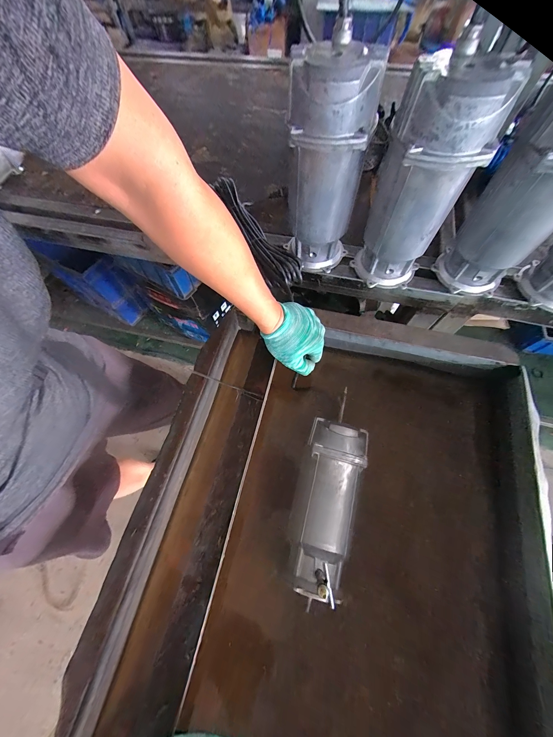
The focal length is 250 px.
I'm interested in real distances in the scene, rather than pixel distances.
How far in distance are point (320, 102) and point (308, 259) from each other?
24.7 centimetres

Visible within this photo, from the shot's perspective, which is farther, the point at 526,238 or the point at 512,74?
the point at 526,238

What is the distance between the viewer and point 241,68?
1.12 metres

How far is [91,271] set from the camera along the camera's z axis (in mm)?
1197

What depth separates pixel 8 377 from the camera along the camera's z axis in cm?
23.7

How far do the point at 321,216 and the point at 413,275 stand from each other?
0.786 ft

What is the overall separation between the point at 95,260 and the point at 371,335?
1304mm

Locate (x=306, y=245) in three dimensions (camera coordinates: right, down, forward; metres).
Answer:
(0.062, -0.257, 0.527)

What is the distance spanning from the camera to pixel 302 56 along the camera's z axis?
0.33 meters

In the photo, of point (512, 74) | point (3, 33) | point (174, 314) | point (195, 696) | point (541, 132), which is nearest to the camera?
point (3, 33)

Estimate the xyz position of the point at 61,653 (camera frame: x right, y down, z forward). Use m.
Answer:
(-0.791, 1.050, 0.930)

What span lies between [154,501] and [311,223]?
54.1 centimetres

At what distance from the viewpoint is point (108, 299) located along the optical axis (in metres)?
1.31

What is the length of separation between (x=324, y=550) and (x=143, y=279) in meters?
1.08

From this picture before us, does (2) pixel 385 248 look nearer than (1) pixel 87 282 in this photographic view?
Yes

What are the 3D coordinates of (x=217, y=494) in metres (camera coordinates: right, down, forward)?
(-0.092, 0.198, 0.398)

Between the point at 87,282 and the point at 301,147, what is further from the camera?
the point at 87,282

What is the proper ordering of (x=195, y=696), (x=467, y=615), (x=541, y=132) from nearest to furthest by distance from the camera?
1. (x=541, y=132)
2. (x=195, y=696)
3. (x=467, y=615)

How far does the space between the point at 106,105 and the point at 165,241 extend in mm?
103

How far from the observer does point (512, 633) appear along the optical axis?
0.42 meters

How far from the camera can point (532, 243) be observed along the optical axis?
0.41 m

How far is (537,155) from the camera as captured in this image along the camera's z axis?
335 mm

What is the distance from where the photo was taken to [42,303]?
0.26m
